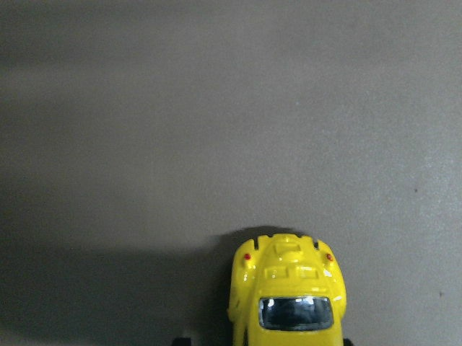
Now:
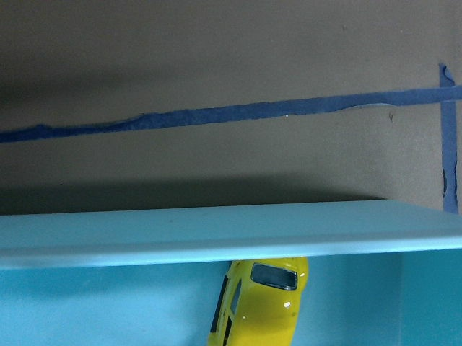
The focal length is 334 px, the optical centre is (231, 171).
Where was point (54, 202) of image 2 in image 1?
out of view
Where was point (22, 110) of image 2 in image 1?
out of view
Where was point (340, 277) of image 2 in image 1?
out of view
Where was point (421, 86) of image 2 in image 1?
out of view
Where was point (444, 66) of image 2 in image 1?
out of view
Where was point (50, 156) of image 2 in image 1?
out of view
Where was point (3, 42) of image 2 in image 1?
out of view
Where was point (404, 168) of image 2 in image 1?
out of view
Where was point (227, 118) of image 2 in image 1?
out of view
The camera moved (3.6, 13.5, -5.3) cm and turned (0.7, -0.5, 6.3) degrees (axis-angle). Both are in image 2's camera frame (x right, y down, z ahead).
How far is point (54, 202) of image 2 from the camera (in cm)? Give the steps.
Match in image 1: out of view, so can't triangulate
Depth by eye ≈ 21.2 cm
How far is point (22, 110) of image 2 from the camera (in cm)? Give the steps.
Match in image 1: out of view, so can't triangulate
Depth by eye ≈ 20.4 cm
